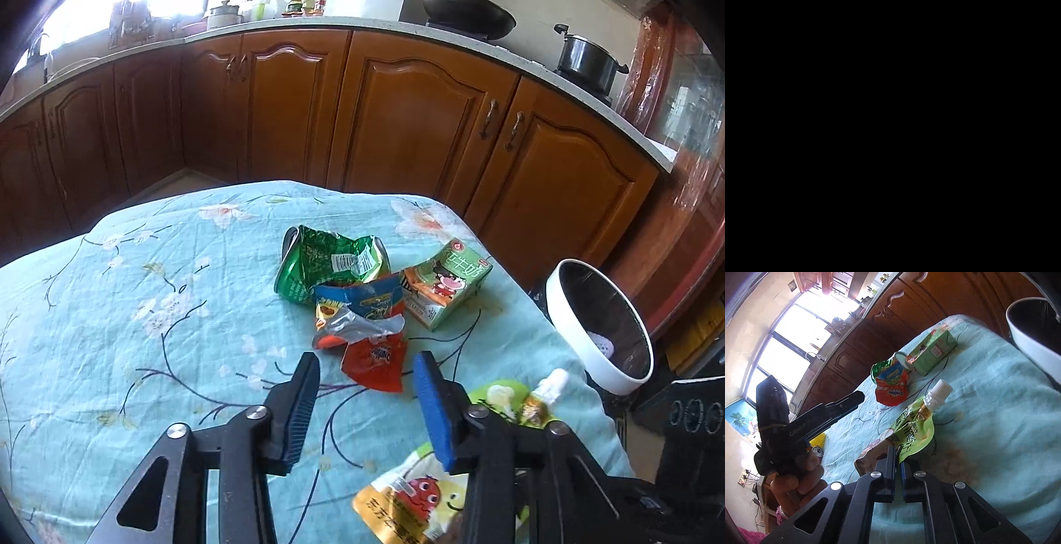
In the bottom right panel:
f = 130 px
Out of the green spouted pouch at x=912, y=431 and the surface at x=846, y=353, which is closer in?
The green spouted pouch at x=912, y=431 is closer.

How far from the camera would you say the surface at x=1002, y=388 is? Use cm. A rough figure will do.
Roughly 9 centimetres from the viewpoint.

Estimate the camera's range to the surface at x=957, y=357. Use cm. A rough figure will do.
The depth is 15 centimetres.

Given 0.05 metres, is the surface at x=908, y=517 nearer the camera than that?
no

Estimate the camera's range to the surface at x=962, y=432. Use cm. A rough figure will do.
Close to 11 centimetres.

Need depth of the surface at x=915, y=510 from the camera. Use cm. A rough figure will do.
Depth: 9 centimetres.

